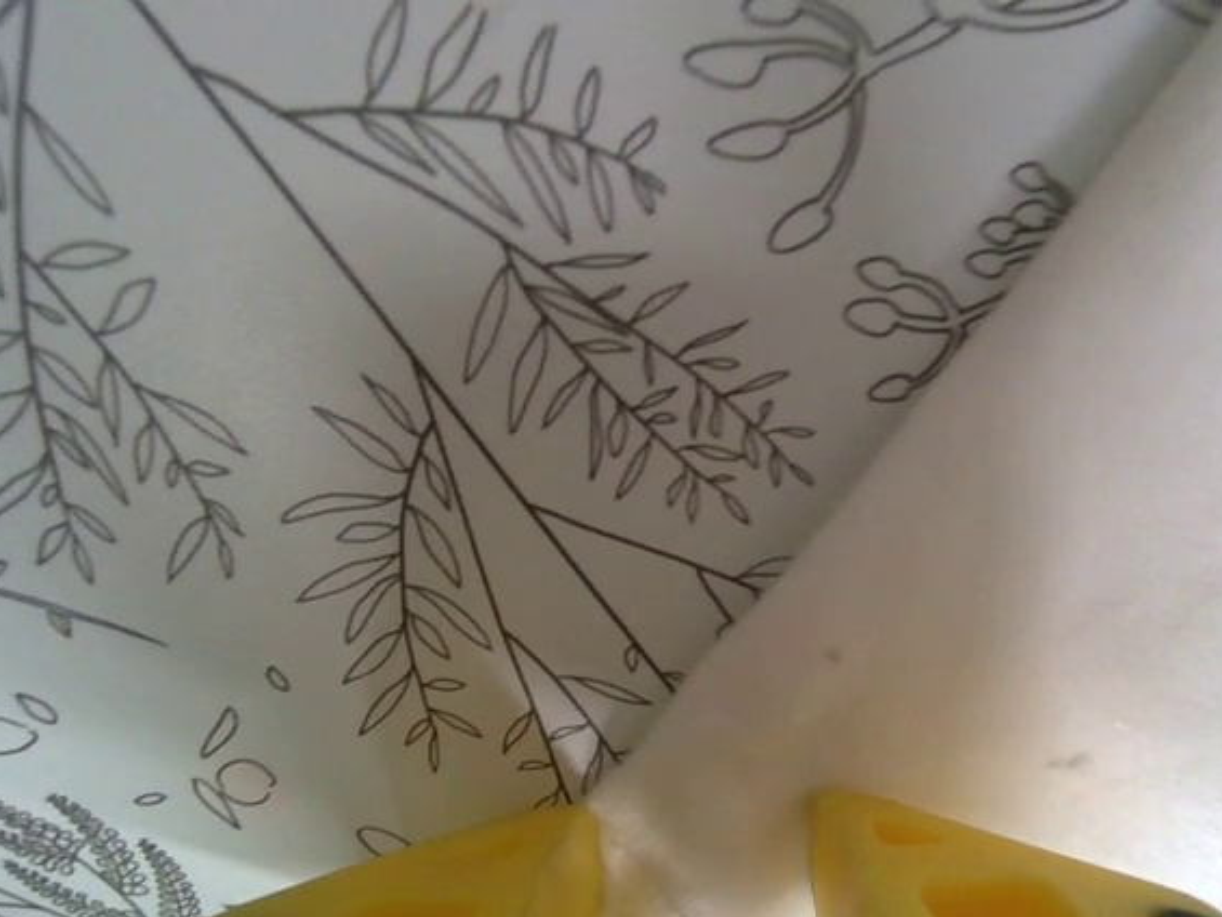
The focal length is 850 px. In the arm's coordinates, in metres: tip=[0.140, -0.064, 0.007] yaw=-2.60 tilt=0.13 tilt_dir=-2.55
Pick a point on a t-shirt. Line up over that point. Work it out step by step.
T-shirt: at (1069, 543)
Going straight down, the gripper lands at: (702, 826)
Gap right in the image ≈ 0.036 m
Gap up in the image ≈ 0.033 m
Image right, in the arm's axes = (cos(yaw), sin(yaw)) = (cos(-2.60), sin(-2.60)) = (-0.857, -0.516)
Image up, in the arm's axes = (-sin(yaw), cos(yaw)) = (0.516, -0.857)
Move = gap right * image right + gap up * image up = 0.036 * (-0.857, -0.516) + 0.033 * (0.516, -0.857) = (-0.014, -0.047) m
Target = tip + move = (0.140, -0.064) + (-0.014, -0.047) = (0.126, -0.111) m
Length of the move = sqrt((-0.014)^2 + (-0.047)^2) = 0.049 m
Already lined up (within 0.02 m)? 0.049 >= 0.02, so no
